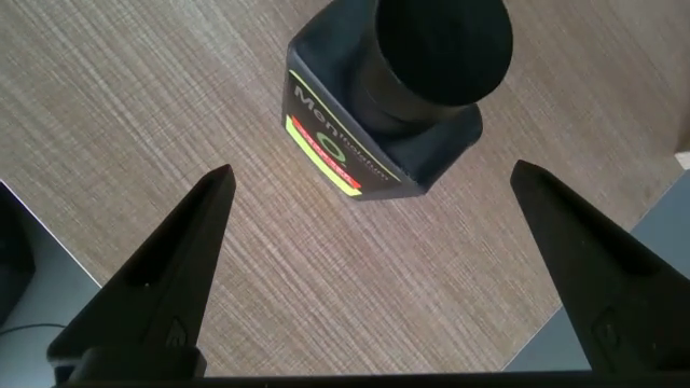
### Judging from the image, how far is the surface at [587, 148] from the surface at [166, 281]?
Approximately 0.259 meters

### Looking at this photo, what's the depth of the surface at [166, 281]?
Approximately 0.076 meters

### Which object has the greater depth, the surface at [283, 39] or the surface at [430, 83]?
The surface at [283, 39]

